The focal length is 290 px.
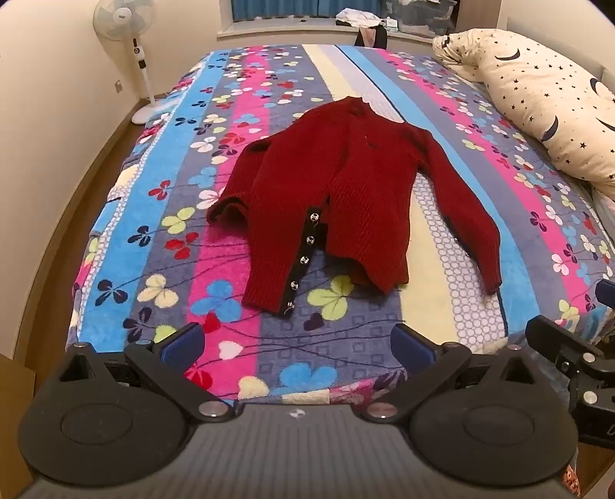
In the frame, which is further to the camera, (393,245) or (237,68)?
(237,68)

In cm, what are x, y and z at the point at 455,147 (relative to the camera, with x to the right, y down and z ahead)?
(45.2, -31.6, 69.8)

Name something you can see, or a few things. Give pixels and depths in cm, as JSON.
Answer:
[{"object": "red knitted button-front cardigan", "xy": [346, 184], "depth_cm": 44.5}, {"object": "striped floral bed", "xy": [434, 238], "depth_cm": 48.5}]

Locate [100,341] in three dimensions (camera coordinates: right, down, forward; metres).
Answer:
(-0.319, 0.136, 0.366)

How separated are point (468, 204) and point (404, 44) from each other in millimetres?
2021

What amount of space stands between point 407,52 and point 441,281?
218.9 centimetres

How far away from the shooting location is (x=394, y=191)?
52.6 centimetres

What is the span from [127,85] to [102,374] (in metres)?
2.409

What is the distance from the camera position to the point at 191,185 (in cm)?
57.2

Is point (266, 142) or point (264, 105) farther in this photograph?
point (264, 105)

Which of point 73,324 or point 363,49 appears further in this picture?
point 363,49

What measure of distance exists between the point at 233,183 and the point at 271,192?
0.122m

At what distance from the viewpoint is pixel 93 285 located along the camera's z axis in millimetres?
419

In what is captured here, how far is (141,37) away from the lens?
4.435 feet

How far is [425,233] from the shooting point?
491mm

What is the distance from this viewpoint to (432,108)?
85.9 centimetres

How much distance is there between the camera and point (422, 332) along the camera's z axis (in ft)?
1.283

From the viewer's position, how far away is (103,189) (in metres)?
1.333
